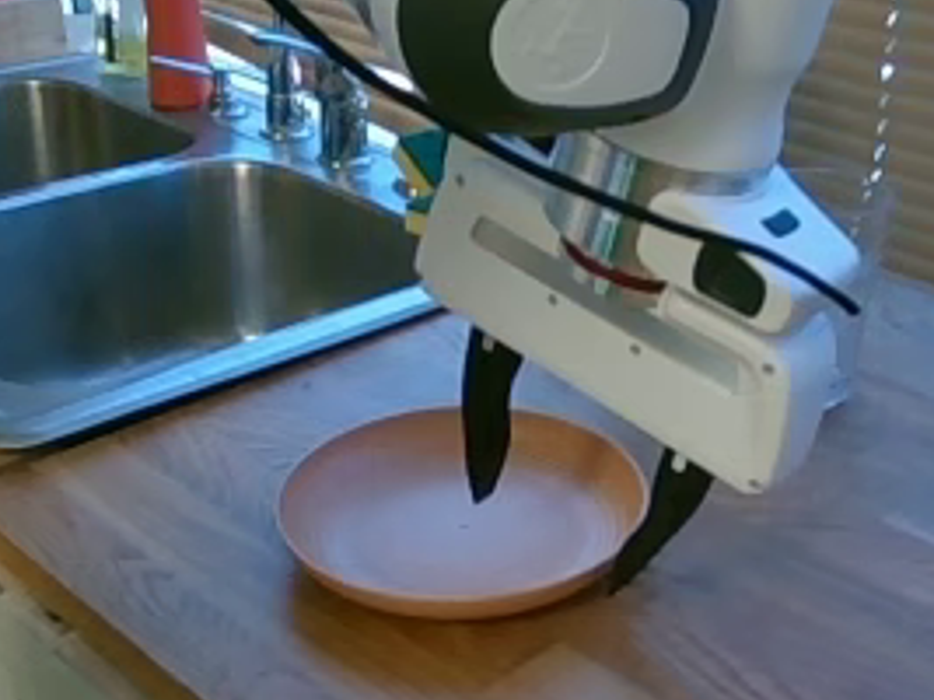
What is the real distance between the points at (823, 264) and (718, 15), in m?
0.108
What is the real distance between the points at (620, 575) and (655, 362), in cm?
11.5
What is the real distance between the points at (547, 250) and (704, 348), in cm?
8.3
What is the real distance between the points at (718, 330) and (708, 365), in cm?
2.7
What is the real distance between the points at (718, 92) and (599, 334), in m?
0.124
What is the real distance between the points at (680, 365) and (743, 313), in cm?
5.1
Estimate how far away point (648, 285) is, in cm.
55.1
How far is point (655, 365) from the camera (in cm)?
57.1
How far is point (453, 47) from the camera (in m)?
0.432
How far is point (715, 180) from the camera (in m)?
0.512
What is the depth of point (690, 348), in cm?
56.0
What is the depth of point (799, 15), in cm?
48.2
